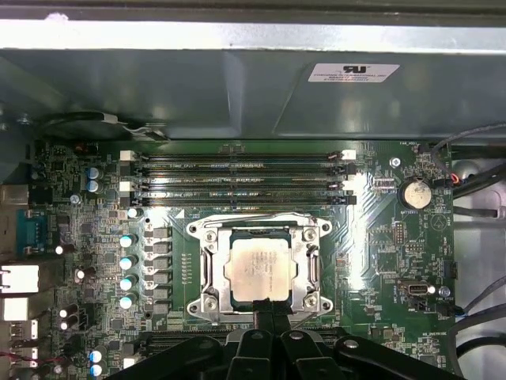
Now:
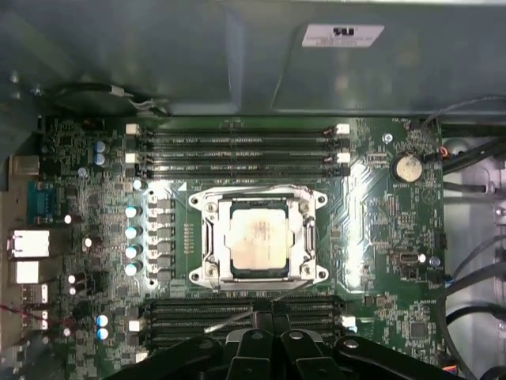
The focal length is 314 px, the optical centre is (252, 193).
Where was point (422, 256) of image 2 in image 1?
[432, 288]
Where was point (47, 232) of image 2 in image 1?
[37, 266]
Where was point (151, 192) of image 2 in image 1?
[147, 220]
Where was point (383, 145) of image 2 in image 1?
[390, 169]
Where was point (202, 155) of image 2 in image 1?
[200, 181]
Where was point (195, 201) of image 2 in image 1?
[193, 229]
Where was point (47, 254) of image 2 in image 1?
[36, 290]
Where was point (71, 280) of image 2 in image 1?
[63, 314]
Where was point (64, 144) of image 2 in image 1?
[56, 169]
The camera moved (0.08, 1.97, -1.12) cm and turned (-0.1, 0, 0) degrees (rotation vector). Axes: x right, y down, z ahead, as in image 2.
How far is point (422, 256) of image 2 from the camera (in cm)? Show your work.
Match in image 1: (432, 288)
Lens distortion: small
Without the rotation = (432, 288) rotated by (0.1, 0, 0) degrees = (432, 287)
Shift in y = 287 - 256 = 31 px
Pixels from centre = 287 - 193 = 94 px
Depth = (focal length * move down - pixels from centre * move ahead) / shift = (314 * 1.97 - 94 * (-1.12)) / 31 = (618.58 - (-105.28)) / 31 = 723.86 / 31 = 23.4 cm
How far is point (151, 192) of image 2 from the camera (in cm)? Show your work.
Match in image 1: (147, 220)
Lens distortion: small
Without the rotation = (147, 220) rotated by (0.1, 0, 0) degrees = (147, 219)
Shift in y = 219 - 192 = 27 px
Pixels from centre = 219 - 193 = 26 px
Depth = (focal length * move down - pixels from centre * move ahead) / shift = (314 * 1.97 - 26 * (-1.12)) / 27 = (618.58 - (-29.12)) / 27 = 647.7 / 27 = 24.0 cm
